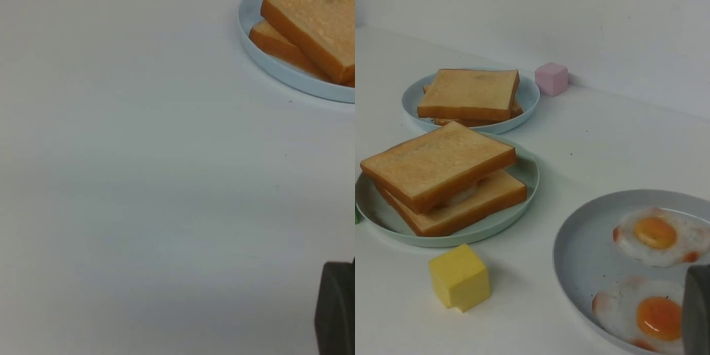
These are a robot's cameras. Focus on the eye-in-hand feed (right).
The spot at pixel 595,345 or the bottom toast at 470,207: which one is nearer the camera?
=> spot at pixel 595,345
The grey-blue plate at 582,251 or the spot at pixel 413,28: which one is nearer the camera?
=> grey-blue plate at 582,251
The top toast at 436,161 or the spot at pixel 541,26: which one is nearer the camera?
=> top toast at 436,161
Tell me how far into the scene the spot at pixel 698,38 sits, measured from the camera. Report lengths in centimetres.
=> 57.5
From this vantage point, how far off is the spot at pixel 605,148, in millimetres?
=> 576
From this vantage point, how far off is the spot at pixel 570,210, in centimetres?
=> 48.1
